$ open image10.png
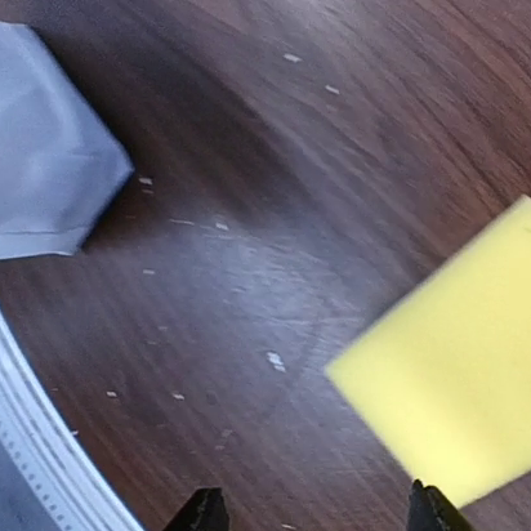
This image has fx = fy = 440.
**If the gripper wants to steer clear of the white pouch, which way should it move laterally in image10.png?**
right

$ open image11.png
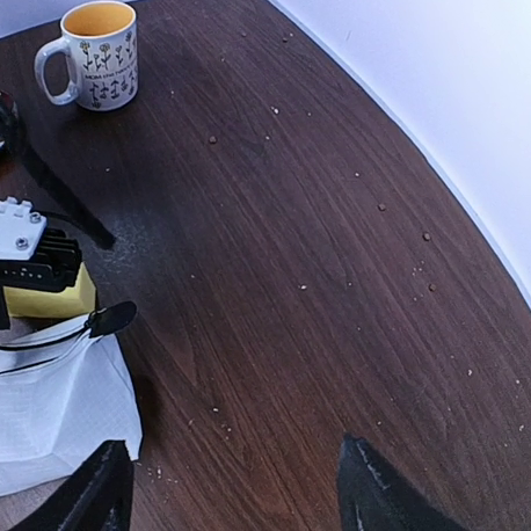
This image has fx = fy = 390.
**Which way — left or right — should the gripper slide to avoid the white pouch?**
right

